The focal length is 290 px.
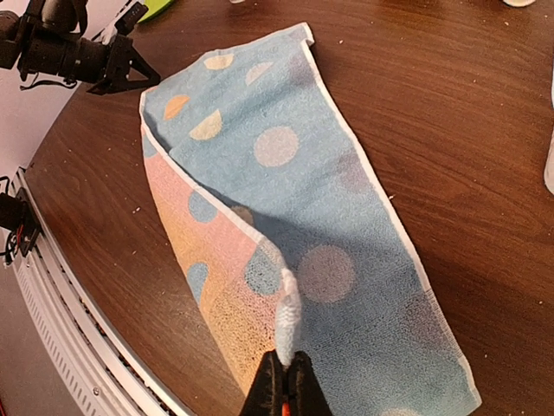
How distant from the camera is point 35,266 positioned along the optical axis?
1.156ft

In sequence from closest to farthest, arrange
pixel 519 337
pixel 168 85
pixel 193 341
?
1. pixel 519 337
2. pixel 193 341
3. pixel 168 85

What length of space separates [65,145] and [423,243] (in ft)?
1.964

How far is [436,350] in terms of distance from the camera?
17.0 cm

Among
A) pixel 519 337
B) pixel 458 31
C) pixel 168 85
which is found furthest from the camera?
pixel 168 85

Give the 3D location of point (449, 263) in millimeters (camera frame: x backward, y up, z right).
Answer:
(-191, -43, 125)

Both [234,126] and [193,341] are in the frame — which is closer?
[193,341]

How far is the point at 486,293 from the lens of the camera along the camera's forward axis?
173 millimetres

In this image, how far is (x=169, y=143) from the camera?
12.80 inches

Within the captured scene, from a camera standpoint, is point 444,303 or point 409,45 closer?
point 444,303

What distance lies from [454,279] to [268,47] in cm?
33.0

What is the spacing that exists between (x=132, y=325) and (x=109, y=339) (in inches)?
1.80

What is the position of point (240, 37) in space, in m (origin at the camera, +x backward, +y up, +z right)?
(-0.373, 0.243, -0.059)

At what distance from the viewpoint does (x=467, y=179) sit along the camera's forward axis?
20.7cm

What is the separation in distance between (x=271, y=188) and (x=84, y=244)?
0.887ft

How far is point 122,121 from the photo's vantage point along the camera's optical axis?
395 millimetres

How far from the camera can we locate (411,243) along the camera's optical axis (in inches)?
8.09

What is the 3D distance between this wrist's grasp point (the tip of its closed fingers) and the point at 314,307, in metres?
0.123

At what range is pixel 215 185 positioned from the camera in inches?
11.06

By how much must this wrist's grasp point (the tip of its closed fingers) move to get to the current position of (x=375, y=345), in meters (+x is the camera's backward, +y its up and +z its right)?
(-0.094, -0.044, 0.065)

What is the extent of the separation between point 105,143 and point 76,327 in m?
0.272

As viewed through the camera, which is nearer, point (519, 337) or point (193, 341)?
point (519, 337)

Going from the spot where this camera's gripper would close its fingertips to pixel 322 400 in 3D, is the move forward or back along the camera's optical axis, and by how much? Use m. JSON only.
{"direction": "back", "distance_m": 0.030}

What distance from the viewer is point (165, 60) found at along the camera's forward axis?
42.2 centimetres

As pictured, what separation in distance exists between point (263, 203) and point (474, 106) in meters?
0.221

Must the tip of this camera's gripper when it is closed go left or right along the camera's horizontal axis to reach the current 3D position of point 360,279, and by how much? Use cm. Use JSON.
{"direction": "right", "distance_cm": 5.7}

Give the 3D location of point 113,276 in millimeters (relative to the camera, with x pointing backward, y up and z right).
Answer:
(-292, -79, -191)
